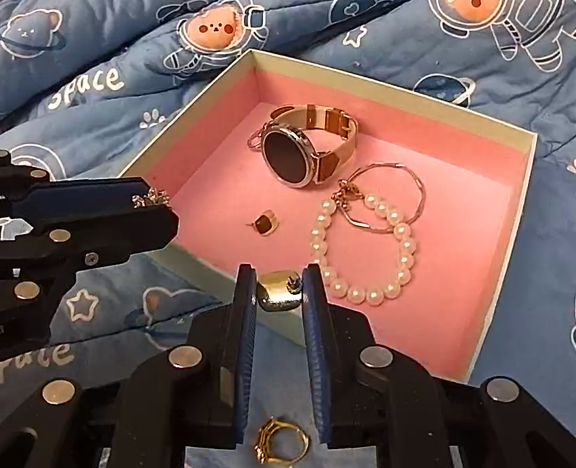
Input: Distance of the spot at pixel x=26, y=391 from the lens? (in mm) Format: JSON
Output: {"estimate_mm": 193}
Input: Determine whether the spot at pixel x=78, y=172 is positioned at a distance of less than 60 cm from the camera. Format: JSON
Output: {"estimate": true}
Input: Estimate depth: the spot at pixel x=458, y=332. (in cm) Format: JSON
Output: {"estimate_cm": 20}
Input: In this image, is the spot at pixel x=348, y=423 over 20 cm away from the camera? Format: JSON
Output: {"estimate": false}
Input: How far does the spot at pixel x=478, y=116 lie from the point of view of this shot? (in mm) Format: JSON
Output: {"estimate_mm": 214}
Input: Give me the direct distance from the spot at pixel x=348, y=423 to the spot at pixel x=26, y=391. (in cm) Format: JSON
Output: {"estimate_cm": 21}
